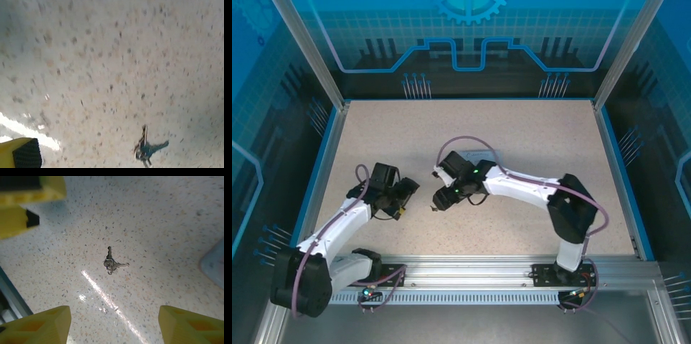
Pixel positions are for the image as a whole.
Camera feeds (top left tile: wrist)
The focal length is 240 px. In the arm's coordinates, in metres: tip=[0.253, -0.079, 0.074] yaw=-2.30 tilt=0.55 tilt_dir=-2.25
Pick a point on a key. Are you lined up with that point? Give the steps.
Key: at (146, 149)
Going straight down, the gripper lands at: (81, 79)
Error right in the picture ≈ 0.045 m
Error up in the picture ≈ -0.079 m
Picture right, in the arm's axes = (cos(yaw), sin(yaw)) = (cos(-2.30), sin(-2.30)) = (-0.666, -0.746)
Picture up, in the arm's axes = (-sin(yaw), cos(yaw)) = (0.746, -0.666)
Move = error right × picture right + error up × picture up = 0.045 × (-0.666, -0.746) + (-0.079) × (0.746, -0.666) = (-0.089, 0.019) m
New position = tip + move = (0.253, -0.079) + (-0.089, 0.019) = (0.164, -0.060) m
Length of the move = √((-0.089)² + 0.019²) = 0.091 m
Lined up (within 0.02 m)? 0.091 ≥ 0.02, so no
